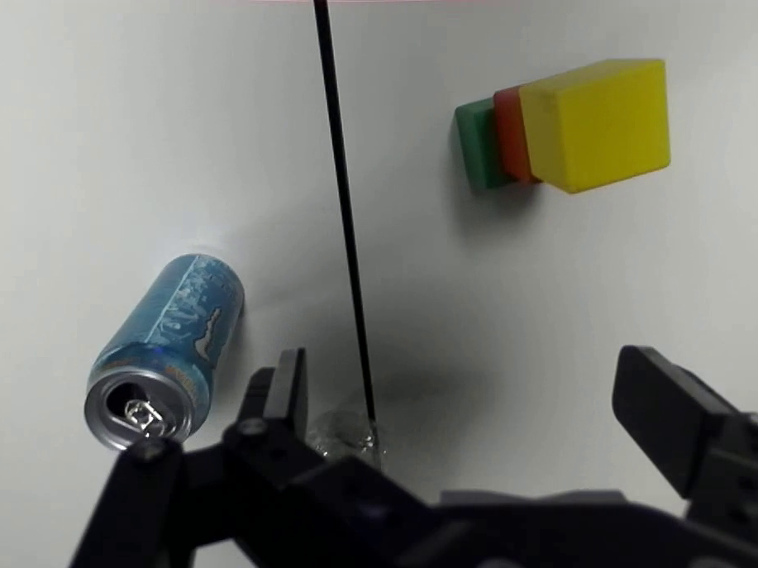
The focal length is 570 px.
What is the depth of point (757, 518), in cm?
8.4
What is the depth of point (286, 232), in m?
0.425
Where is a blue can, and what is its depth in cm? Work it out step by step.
Location: (169, 346)
Edge pixels: (112, 336), (215, 370)
Size in the image = sqrt((215 - 112)**2 + (370 - 336)**2) = 108 px
Real size ~ 5.7 cm
Distance = focal length * real size / size in the image = 570 * 5.7 / 108 = 30.1 cm
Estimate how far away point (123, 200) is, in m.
0.410
